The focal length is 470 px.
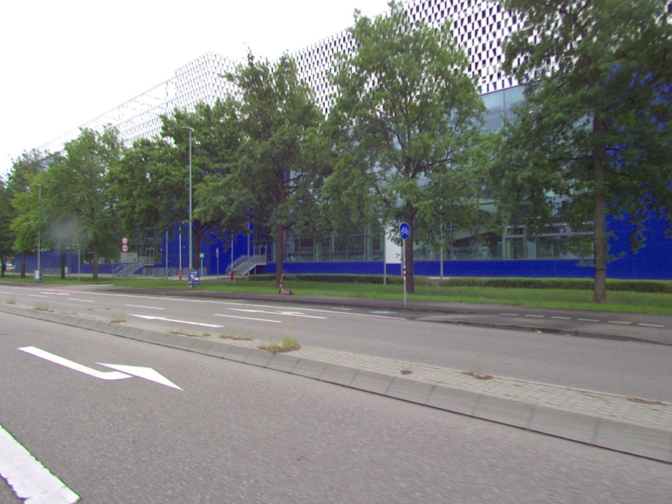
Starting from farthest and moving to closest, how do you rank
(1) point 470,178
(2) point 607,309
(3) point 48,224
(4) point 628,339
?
(3) point 48,224 > (1) point 470,178 > (2) point 607,309 > (4) point 628,339

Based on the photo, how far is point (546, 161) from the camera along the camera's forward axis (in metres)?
16.3

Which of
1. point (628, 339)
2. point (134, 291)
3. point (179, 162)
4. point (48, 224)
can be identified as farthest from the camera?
point (48, 224)

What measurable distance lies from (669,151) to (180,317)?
58.3 ft

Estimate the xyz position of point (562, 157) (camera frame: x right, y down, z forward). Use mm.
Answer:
(8537, -3460, 17596)

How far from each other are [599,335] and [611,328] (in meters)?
0.74

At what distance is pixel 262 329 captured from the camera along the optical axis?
432 inches

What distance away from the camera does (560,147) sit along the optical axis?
56.4 ft

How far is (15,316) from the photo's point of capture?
13953 mm

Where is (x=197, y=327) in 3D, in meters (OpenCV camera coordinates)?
(-3.34, 1.76, 11.30)

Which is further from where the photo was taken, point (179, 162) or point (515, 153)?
point (179, 162)

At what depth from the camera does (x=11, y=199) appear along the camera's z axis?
65202 mm

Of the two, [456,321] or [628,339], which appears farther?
[456,321]

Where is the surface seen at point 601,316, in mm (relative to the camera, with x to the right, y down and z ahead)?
(7425, 1755, 12970)

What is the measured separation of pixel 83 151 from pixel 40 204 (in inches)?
319

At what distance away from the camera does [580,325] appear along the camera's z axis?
11.5 m

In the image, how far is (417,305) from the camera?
17030 mm

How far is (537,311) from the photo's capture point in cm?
1449

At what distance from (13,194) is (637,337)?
74502 mm

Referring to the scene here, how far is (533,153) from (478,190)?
6.59 m

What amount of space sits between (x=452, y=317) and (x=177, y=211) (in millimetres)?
28967

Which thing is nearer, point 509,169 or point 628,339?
point 628,339

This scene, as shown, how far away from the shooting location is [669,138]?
50.4ft
